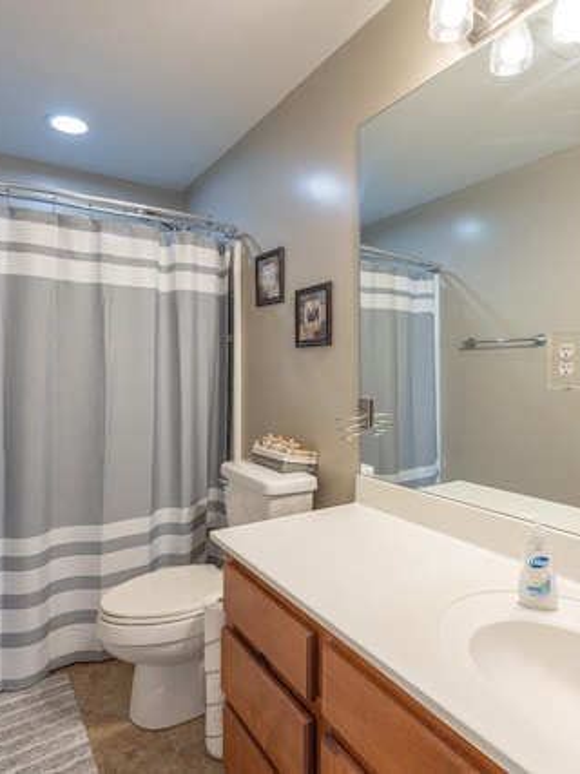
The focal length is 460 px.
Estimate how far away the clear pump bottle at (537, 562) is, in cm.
88.8
